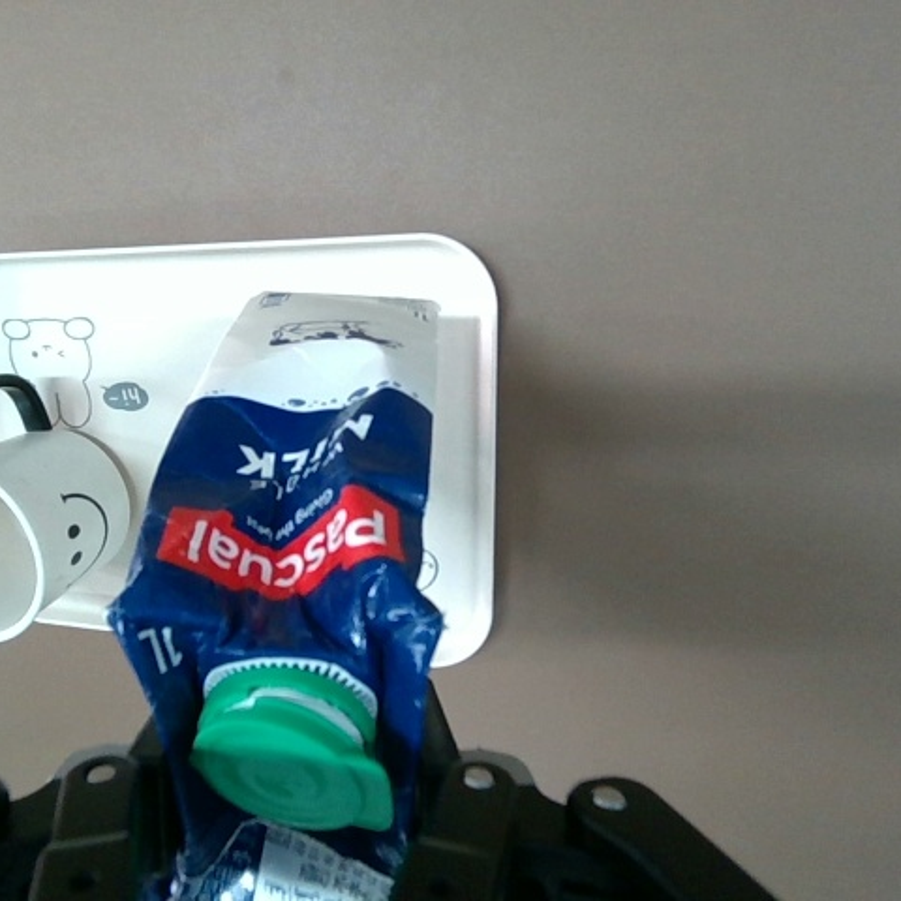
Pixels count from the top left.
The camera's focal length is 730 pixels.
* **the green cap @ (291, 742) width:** 3.1 centimeters
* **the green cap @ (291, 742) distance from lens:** 11.6 centimeters
